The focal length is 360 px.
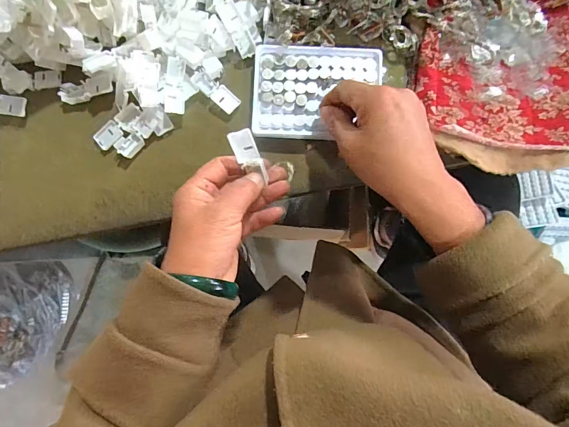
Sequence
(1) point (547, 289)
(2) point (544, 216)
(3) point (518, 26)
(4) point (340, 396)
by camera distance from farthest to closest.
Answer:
(2) point (544, 216) → (3) point (518, 26) → (1) point (547, 289) → (4) point (340, 396)

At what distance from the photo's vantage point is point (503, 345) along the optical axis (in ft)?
0.83

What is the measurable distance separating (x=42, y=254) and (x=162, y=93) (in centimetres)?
75.6

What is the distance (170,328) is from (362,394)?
13.2 centimetres

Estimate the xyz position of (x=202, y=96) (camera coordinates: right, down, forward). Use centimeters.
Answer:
(-8.5, -12.2, 37.3)

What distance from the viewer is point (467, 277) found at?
0.26 meters

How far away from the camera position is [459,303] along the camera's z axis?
267 millimetres

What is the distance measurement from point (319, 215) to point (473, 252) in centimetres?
54.9

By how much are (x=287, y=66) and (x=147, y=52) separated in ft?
0.46

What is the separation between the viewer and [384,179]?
27.9 centimetres

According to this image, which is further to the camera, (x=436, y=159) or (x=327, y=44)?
(x=327, y=44)

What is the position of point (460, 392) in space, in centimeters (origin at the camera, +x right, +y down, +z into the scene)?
(9.1, 9.3, 18.4)

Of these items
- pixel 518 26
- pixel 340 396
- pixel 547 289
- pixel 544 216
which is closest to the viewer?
pixel 340 396

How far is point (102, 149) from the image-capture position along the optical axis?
14.34 inches

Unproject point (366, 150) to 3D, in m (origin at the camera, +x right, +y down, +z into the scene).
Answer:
(0.065, -0.050, 0.279)

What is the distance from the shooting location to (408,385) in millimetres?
191

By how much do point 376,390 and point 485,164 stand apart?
259mm

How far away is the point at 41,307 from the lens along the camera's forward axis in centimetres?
91.6

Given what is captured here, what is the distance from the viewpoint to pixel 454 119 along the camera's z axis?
14.13 inches

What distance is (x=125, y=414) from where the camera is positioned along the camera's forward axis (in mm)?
232

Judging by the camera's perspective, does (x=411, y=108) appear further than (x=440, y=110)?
No

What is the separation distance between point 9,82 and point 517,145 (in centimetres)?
50.9

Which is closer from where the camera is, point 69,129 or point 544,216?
point 69,129
